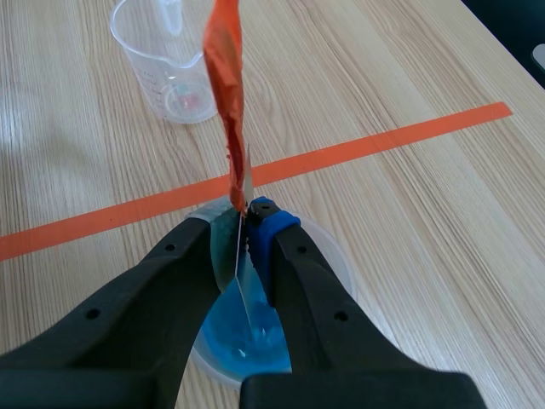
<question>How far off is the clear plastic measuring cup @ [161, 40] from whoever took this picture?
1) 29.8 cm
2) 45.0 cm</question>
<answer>1</answer>
